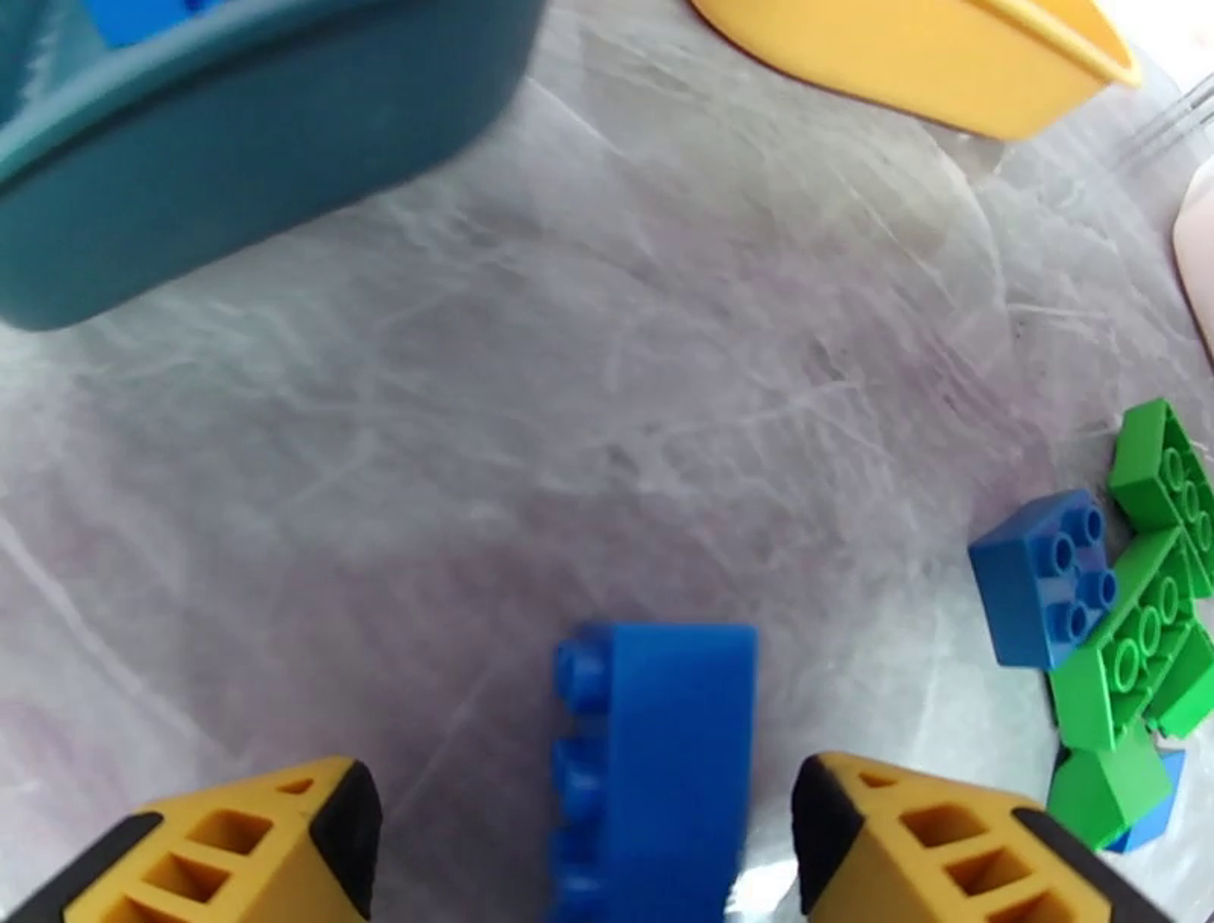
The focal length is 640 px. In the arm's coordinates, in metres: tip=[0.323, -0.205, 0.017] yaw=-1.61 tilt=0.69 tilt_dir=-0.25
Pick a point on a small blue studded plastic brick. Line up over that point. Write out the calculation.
Small blue studded plastic brick: pixel (666, 743)
Spot straight below the gripper: (604, 788)
Error right in the image ≈ 0.005 m
Error up in the image ≈ 0.010 m
Image right, in the arm's axes = (cos(yaw), sin(yaw)) = (cos(-1.61), sin(-1.61)) = (-0.039, -0.999)
Image up, in the arm's axes = (-sin(yaw), cos(yaw)) = (0.999, -0.039)
Move = error right × image right + error up × image up = 0.005 × (-0.039, -0.999) + 0.010 × (0.999, -0.039) = (0.010, -0.005) m
New position = tip + move = (0.323, -0.205) + (0.010, -0.005) = (0.333, -0.210) m
Distance to move = √(0.010² + (-0.005)²) = 0.011 m
Lined up already (within 0.02 m)? 0.011 < 0.02, so yes
